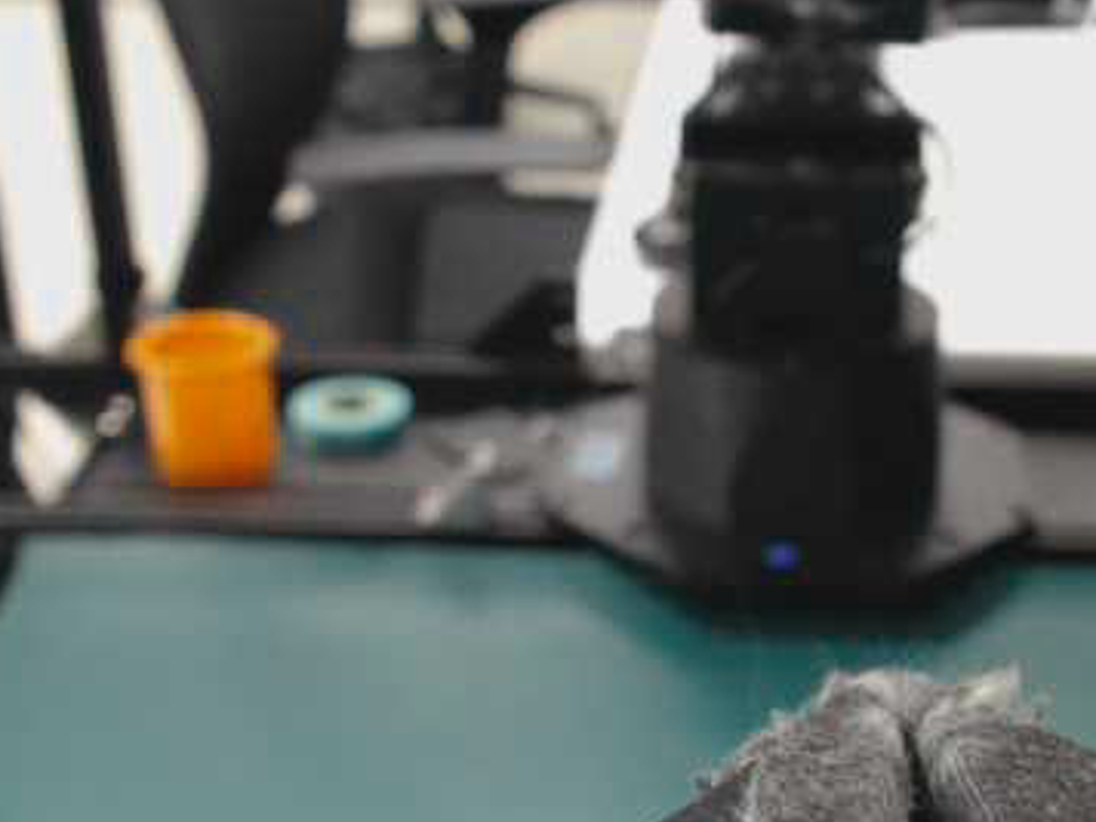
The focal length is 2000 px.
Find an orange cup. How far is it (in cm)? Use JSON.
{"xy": [201, 398], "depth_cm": 80.9}
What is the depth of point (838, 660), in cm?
74.6
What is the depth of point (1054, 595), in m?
0.792
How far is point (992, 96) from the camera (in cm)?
135.5
